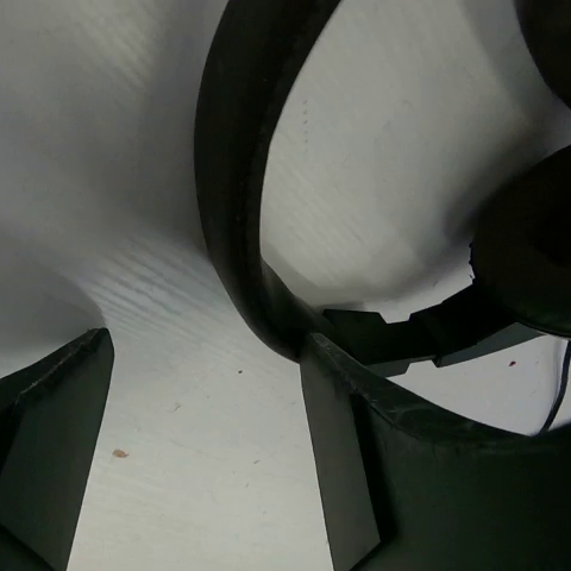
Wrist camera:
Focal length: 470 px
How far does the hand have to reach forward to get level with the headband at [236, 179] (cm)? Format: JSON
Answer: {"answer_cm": 0.8}
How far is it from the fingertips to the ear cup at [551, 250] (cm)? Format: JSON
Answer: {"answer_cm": 12.3}
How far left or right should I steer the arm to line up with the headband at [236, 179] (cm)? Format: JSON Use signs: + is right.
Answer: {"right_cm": 0.9}
